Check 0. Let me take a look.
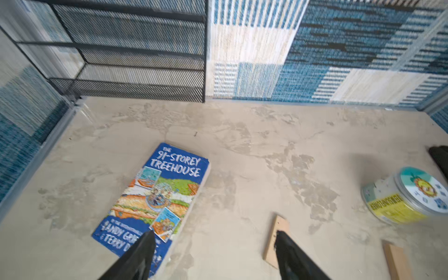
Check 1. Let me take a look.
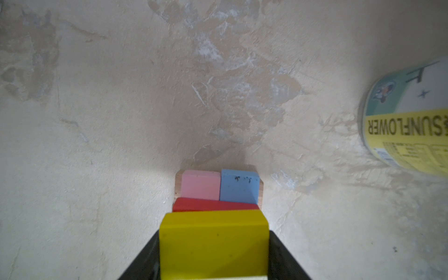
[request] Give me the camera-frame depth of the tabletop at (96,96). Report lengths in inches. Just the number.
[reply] 5.8
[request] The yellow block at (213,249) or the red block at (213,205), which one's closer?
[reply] yellow block
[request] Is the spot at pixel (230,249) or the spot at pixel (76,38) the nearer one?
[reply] spot at pixel (230,249)
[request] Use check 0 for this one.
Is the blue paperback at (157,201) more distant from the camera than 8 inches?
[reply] Yes.
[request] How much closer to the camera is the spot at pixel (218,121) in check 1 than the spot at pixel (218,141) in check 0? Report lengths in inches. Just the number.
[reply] 10.4
